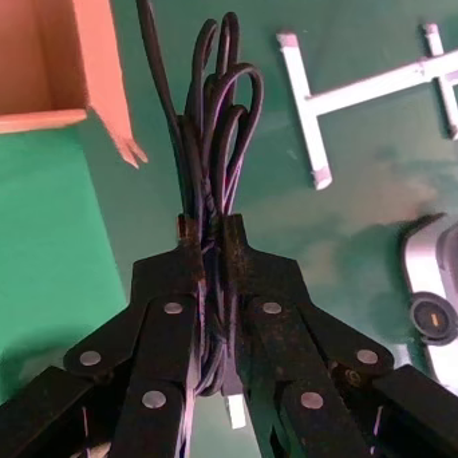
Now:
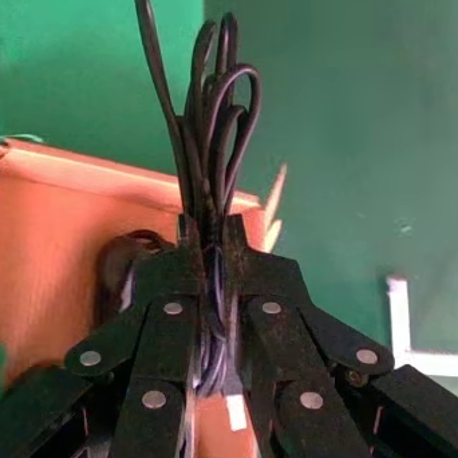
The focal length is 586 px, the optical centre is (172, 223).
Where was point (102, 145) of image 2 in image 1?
out of view
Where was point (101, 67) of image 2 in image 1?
out of view
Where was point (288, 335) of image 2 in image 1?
on the gripper
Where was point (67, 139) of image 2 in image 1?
out of view
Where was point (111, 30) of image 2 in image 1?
out of view
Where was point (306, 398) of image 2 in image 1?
on the gripper
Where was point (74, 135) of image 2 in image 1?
out of view
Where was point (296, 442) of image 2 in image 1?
on the gripper
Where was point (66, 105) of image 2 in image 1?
out of view
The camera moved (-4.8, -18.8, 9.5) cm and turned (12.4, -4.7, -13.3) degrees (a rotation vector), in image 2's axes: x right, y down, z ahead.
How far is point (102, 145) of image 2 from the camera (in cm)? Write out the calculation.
In image 1: out of view, so can't triangulate
Estimated depth ≈ 39.6 cm
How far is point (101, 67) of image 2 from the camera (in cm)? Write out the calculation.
In image 1: out of view, so can't triangulate
Estimated depth ≈ 40.0 cm
